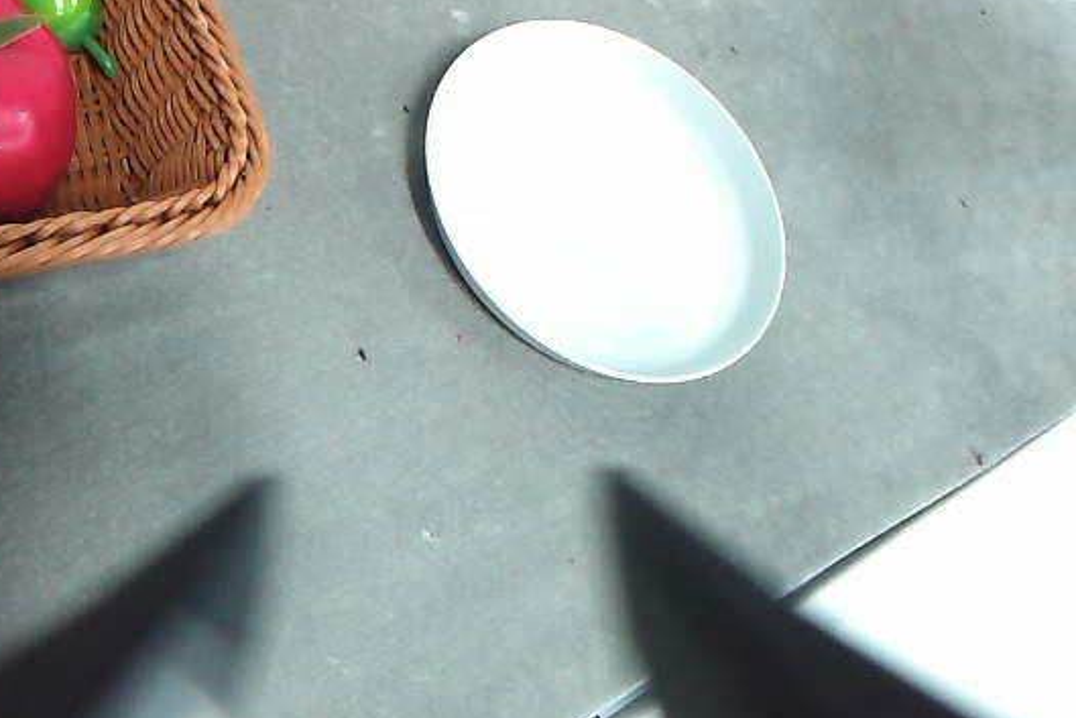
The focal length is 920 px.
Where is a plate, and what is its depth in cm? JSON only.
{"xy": [609, 212], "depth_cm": 43.5}
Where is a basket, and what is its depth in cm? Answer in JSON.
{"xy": [169, 161], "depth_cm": 33.0}
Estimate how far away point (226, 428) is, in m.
0.33
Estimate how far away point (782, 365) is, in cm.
44.1
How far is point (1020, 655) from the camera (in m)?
0.42
